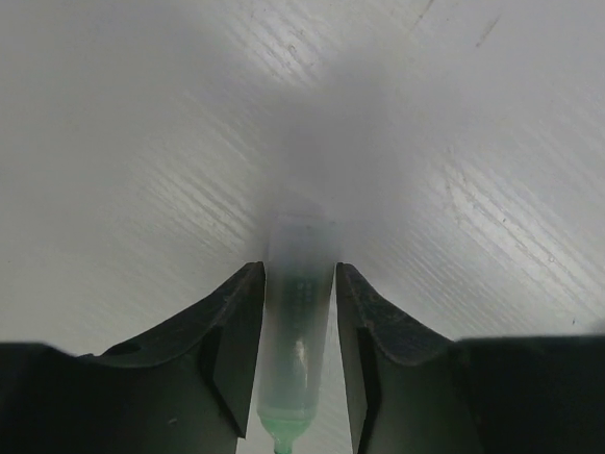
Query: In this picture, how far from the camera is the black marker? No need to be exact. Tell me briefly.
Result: There isn't a black marker in this view.
Query: Give me the depth of the pale translucent marker barrel. No need to be exact. Tell me briefly.
Result: Somewhere near 15 centimetres.
Query: If I'm looking through this camera, how far away is the point at <386, 78>? No need to be exact. Tell me briefly.
Result: It's 14 centimetres away.
Query: What distance separates the point at <3, 276> from the camera? No need to be exact. Tell me briefly.
Result: Close to 17 centimetres.
